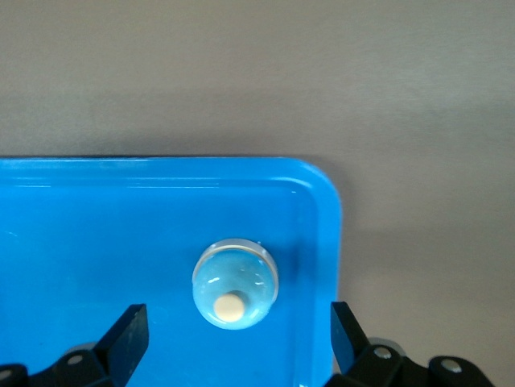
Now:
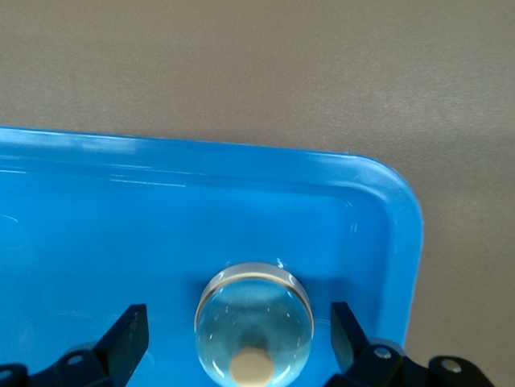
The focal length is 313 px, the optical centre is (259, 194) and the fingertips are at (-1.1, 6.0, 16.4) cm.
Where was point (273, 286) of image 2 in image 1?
[245, 253]
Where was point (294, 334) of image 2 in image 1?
[261, 285]
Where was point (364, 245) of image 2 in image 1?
[307, 219]
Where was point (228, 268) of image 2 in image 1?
[215, 242]
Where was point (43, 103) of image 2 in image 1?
[74, 136]
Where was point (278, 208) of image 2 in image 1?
[246, 198]
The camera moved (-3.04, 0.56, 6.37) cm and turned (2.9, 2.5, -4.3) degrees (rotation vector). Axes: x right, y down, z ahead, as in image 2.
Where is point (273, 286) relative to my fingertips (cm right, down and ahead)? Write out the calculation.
Match in image 1: (245, 253)
Lens distortion: small
Corrected for the turn = (245, 253) rotated by (-2.9, -2.5, 4.3) degrees = (226, 268)
Shift in x = 226 - 273 = -47 px
Pixels from centre = 226 - 259 = -33 px
Depth = (focal length * move right - pixels from centre * move ahead) / shift = (313 * (-3.04) - (-33) * 6.37) / (-47) = (-951.52 - (-210.21)) / (-47) = -741.31 / (-47) = 15.8 cm
Right of the camera = (x - centre x) * depth / focal length = (273 - 259) * 15.8 / 313 = 0.7 cm
Down from the camera = (y - centre y) * depth / focal length = (286 - 194) * 15.8 / 313 = 4.6 cm
From the fingertips = (right, down, depth) - fingertips = (0.7, 4.6, 15.8) - (-1.1, 6.0, 16.4) = (1.8, -1.4, -0.6) cm
Between the fingers? maybe
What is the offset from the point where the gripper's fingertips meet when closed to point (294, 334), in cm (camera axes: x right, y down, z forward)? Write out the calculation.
Match in image 1: (261, 285)
Lens distortion: small
Corrected for the turn = (261, 285) rotated by (-2.9, -2.5, 4.3) degrees = (240, 302)
Shift in x = 240 - 294 = -54 px
Pixels from centre = 240 - 259 = -19 px
Depth = (focal length * move right - pixels from centre * move ahead) / shift = (313 * (-3.04) - (-19) * 6.37) / (-54) = (-951.52 - (-121.03)) / (-54) = -830.49 / (-54) = 15.4 cm
Right of the camera = (x - centre x) * depth / focal length = (294 - 259) * 15.4 / 313 = 1.7 cm
Down from the camera = (y - centre y) * depth / focal length = (334 - 194) * 15.4 / 313 = 6.9 cm
From the fingertips = (right, down, depth) - fingertips = (1.7, 6.9, 15.4) - (-1.1, 6.0, 16.4) = (2.8, 0.9, -1.0) cm
Between the fingers? maybe
